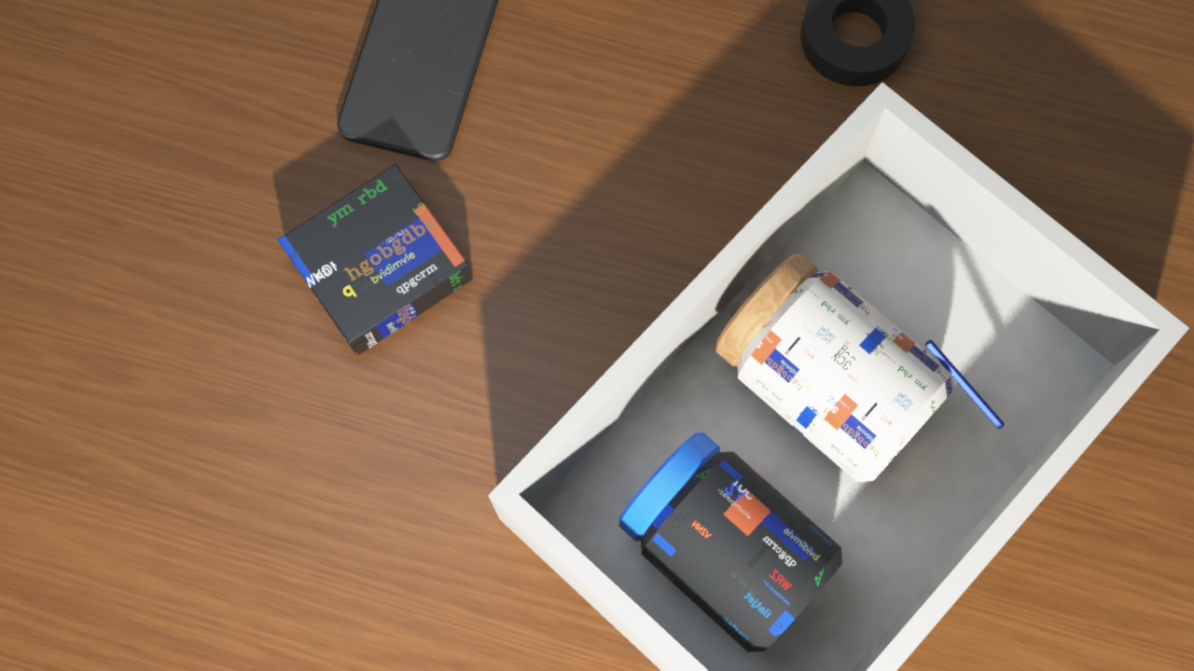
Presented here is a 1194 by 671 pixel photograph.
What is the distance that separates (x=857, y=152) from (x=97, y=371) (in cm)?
43.7

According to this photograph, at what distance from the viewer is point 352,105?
0.87m

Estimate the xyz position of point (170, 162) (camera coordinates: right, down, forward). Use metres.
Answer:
(-0.246, -0.100, 0.868)

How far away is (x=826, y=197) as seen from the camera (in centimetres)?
84.5

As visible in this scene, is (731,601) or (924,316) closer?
(731,601)

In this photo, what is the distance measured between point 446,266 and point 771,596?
25.2cm

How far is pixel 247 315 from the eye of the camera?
842 mm

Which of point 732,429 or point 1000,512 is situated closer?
point 1000,512

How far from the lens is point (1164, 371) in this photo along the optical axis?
826mm

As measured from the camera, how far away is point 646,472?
0.81m

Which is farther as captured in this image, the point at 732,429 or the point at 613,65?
the point at 613,65

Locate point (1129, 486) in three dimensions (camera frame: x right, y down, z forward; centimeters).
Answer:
(28.6, 8.2, 80.8)

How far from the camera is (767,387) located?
77.2cm

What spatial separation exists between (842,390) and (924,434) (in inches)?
3.52

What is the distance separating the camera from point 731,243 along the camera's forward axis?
0.77 m

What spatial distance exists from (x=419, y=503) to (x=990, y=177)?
1.139ft

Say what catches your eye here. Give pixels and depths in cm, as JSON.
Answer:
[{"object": "box", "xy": [376, 259], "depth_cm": 82.0}]

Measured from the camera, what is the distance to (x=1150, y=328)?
2.498 ft
